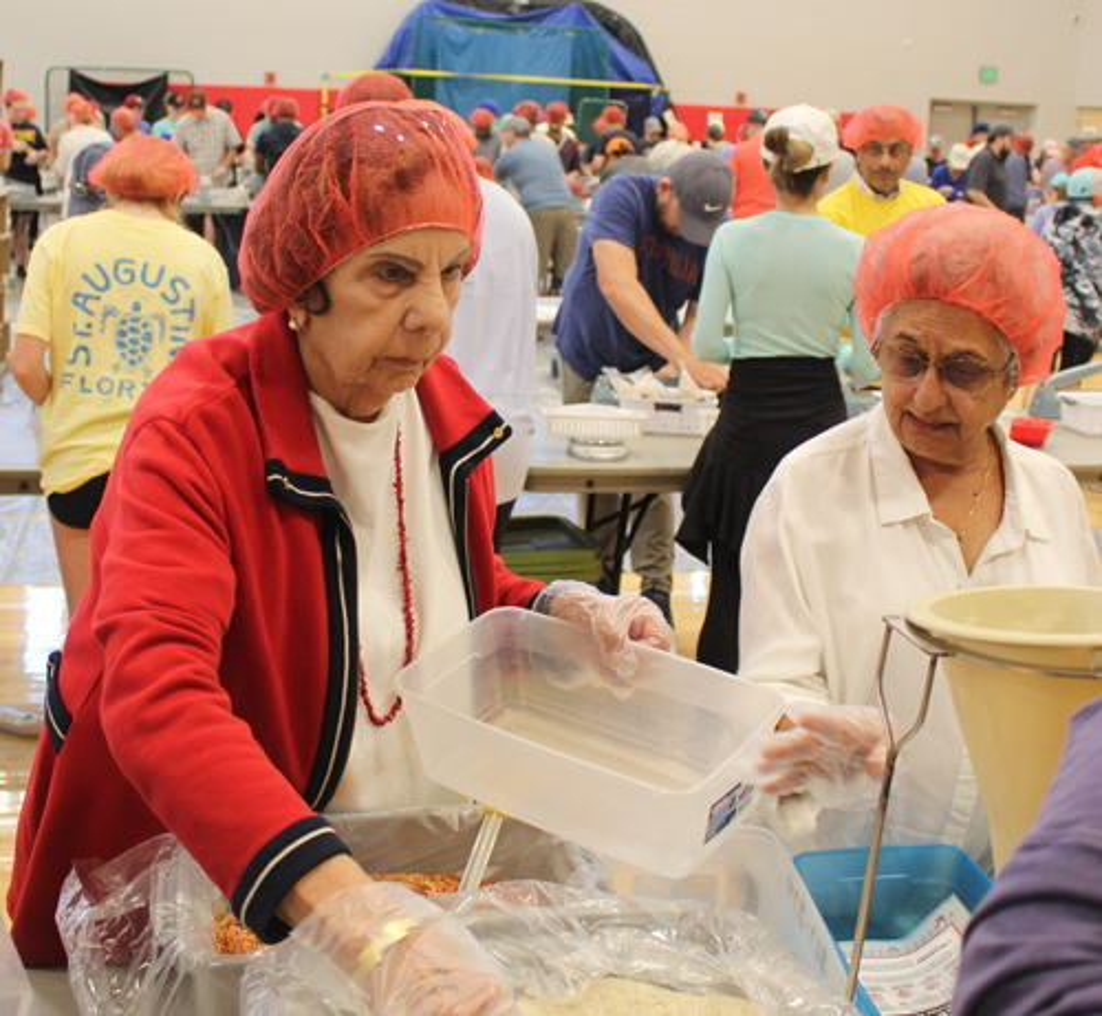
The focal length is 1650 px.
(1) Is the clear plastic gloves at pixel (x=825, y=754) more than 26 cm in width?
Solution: no
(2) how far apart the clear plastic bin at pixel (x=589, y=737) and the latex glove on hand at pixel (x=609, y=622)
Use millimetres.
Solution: 103
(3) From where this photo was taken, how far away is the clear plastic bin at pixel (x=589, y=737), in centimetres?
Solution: 146.5
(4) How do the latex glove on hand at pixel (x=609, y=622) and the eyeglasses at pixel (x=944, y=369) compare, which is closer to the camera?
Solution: latex glove on hand
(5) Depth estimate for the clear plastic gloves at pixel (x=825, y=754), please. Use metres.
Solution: 1.382
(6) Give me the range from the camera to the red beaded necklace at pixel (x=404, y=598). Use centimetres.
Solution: 152.9
